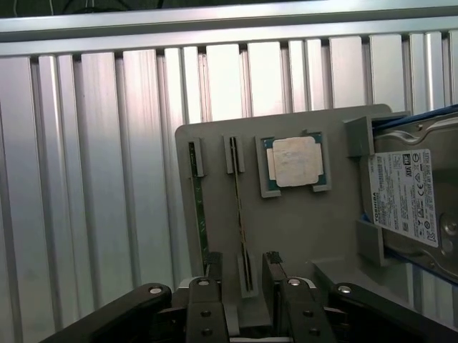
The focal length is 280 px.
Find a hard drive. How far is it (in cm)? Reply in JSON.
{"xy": [409, 179], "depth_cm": 18.9}
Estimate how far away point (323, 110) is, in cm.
26.4
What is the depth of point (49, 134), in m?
0.267
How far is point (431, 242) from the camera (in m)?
0.176
